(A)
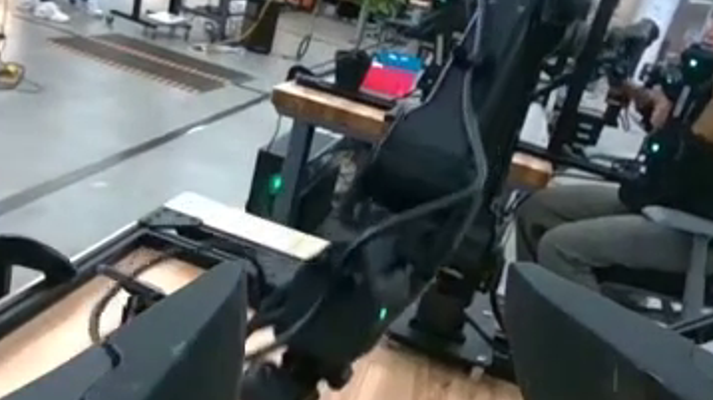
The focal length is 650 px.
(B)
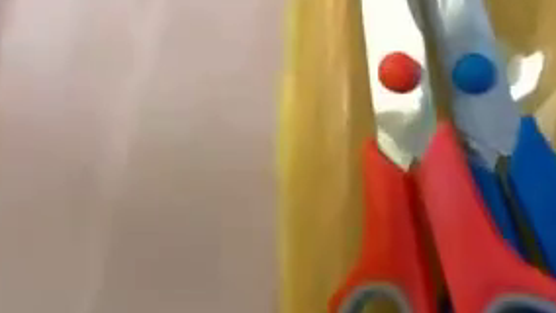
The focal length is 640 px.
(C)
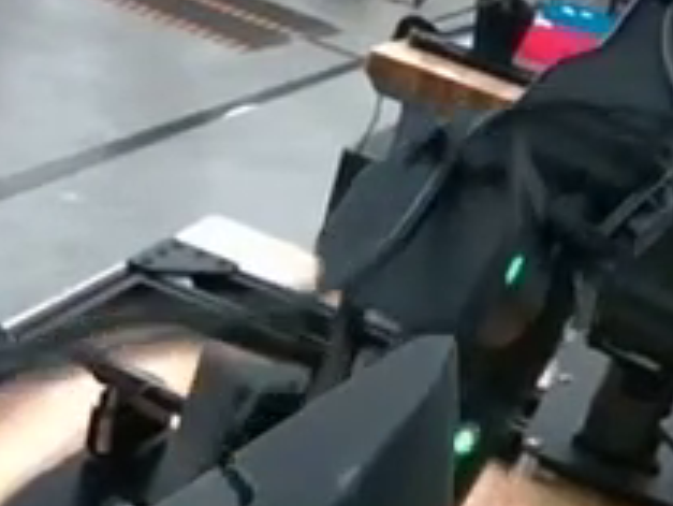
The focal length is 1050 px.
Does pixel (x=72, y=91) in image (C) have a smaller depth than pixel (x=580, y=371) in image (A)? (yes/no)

no

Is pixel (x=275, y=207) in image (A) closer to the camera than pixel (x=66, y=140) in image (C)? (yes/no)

yes

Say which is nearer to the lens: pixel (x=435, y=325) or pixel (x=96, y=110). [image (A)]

pixel (x=435, y=325)

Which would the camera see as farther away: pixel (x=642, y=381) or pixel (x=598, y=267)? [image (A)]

pixel (x=598, y=267)

